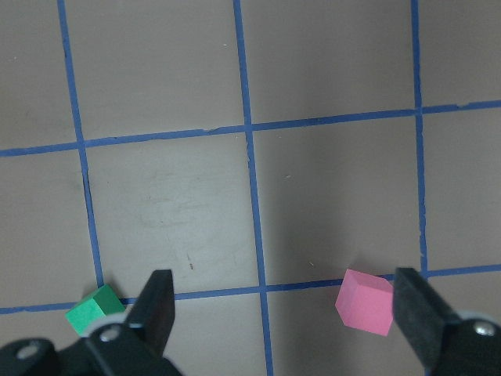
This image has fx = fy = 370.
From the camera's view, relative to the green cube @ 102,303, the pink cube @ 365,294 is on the right.
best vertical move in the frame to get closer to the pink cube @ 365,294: down
